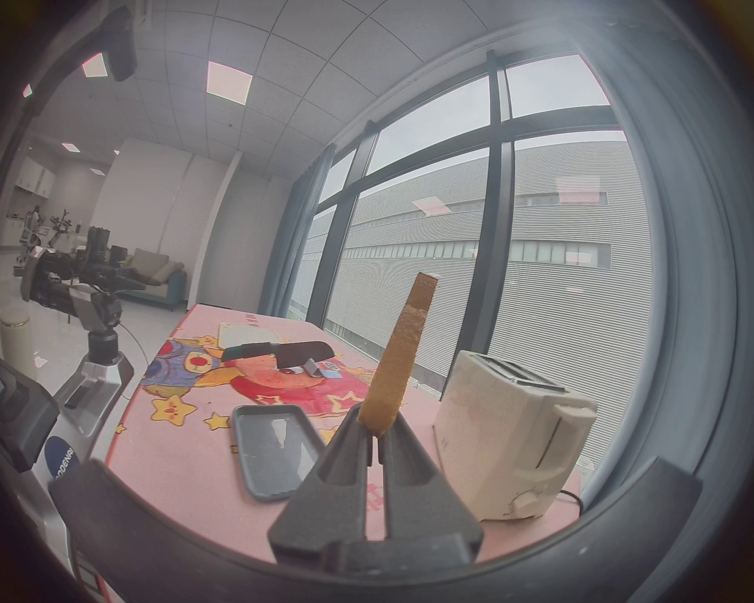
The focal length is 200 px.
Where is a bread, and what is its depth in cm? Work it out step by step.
Pixel: (400, 355)
Endpoints: (385, 349), (414, 360)
Size in pixels = √((414 − 385)² + (360 − 349)²) = 31 px
Real size ≈ 1.2 cm
Distance = focal length × real size / size in pixels = 200 × 1.2 / 31 = 7.7 cm
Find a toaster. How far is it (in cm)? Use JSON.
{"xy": [506, 431], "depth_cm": 14.9}
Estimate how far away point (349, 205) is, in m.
1.91
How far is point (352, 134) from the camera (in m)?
2.13
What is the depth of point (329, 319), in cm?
182.5
